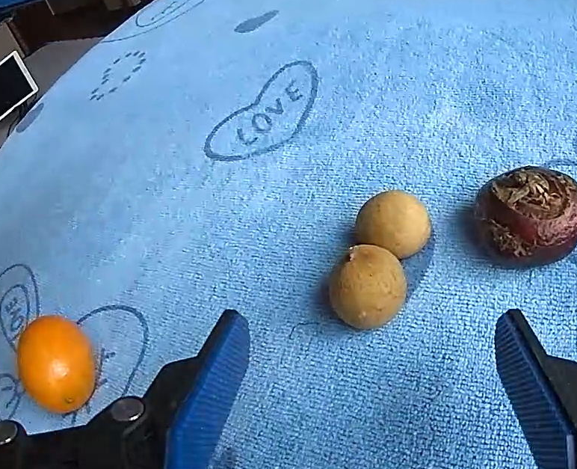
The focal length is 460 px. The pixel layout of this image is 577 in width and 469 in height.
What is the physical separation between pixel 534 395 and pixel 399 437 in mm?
59

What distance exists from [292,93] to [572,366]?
0.704 ft

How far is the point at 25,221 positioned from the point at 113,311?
0.437 feet

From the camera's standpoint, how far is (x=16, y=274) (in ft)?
0.823

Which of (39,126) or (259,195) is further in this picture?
(39,126)

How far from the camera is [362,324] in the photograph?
0.147 metres

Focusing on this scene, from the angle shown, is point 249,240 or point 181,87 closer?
point 249,240

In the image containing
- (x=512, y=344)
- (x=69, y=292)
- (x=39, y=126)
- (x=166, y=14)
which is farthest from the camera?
(x=166, y=14)

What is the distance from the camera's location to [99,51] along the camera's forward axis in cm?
41.8

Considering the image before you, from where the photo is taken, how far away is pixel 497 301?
143 millimetres

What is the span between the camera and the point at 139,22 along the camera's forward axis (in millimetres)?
432

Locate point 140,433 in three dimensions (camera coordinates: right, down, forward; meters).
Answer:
(-0.029, 0.037, 0.077)

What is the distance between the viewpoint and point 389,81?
0.232 metres

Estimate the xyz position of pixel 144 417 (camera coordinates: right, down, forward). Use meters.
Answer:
(-0.028, 0.034, 0.079)

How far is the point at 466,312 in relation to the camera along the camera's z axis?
145 mm

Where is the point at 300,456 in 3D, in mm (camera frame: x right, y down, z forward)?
(2, 72, 136)

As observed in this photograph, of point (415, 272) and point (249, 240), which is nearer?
point (415, 272)

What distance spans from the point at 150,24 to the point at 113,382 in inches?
14.31

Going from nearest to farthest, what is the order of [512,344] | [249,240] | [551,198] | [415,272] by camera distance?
[512,344] < [551,198] < [415,272] < [249,240]

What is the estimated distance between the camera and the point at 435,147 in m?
0.194

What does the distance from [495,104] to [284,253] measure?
121mm

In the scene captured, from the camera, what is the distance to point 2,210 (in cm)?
30.2

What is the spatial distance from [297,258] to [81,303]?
117mm
